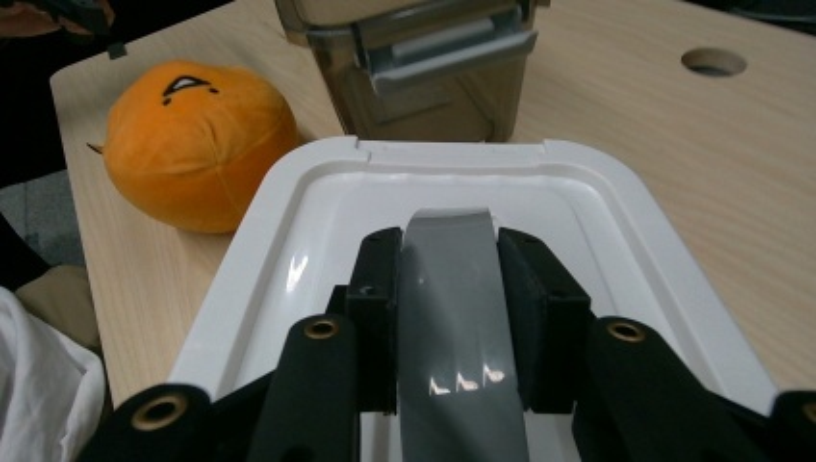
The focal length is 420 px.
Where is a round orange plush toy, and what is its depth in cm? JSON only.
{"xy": [203, 128], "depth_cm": 23.9}
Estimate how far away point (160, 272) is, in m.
0.298
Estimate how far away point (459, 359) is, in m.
0.078
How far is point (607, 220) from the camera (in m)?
0.167
